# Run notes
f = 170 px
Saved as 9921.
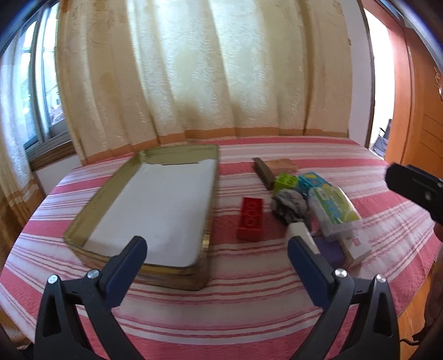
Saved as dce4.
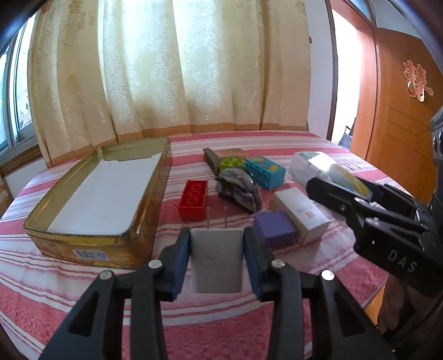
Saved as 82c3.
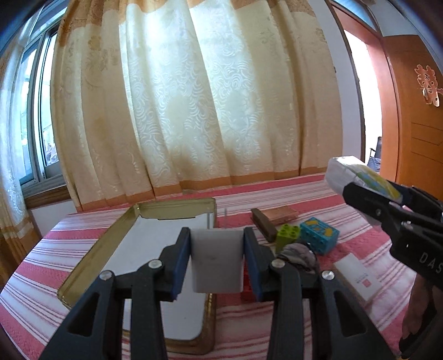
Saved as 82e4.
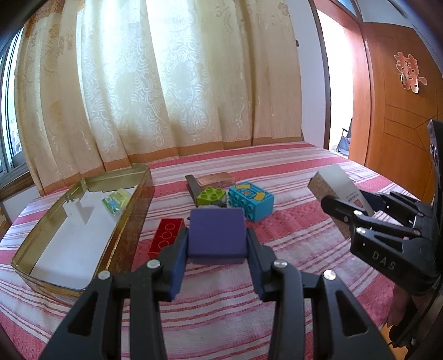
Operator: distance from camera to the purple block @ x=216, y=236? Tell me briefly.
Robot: Somewhere near 10.7 centimeters.
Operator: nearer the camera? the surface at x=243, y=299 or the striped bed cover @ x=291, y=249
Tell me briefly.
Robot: The surface at x=243, y=299 is nearer.
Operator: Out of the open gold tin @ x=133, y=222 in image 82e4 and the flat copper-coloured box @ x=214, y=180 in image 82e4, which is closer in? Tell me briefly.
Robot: The open gold tin is the nearer one.
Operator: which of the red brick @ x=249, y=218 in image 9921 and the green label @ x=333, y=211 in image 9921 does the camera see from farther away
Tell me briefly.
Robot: The red brick is more distant.
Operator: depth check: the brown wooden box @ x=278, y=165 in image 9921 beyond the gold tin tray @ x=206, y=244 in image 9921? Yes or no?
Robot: yes
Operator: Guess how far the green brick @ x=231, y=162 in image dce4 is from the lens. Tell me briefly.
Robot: That's 26.4 centimeters.
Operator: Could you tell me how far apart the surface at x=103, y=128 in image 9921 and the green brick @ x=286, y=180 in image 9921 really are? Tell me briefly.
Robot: Roughly 54.3 centimeters in a straight line.
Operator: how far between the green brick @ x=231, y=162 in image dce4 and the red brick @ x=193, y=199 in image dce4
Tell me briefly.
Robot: It's about 9.3 centimeters.
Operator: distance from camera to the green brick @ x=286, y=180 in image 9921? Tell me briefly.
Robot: Somewhere near 24.6 centimeters.
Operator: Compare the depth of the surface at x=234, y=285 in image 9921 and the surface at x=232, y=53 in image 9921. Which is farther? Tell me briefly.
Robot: The surface at x=232, y=53 in image 9921, I'd say.
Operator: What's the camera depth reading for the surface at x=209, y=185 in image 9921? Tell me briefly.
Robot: It's roughly 30.7 centimeters from the lens.
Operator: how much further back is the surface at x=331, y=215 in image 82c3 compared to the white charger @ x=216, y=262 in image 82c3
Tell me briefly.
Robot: Roughly 19.8 centimeters.
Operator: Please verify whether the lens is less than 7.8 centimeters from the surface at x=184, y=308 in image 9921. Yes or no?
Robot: no
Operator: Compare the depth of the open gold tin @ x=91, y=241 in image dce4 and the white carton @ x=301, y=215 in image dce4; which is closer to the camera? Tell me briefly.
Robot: The open gold tin, I think.
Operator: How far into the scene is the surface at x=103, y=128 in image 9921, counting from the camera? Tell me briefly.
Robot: I'd say 43.4 centimeters.
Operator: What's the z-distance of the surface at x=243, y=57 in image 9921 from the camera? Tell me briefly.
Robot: Estimated at 37.7 centimeters.
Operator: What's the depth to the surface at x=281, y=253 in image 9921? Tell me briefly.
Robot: Maybe 18.3 centimeters.
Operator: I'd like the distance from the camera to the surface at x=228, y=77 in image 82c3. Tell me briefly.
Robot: 41.5 centimeters, roughly.
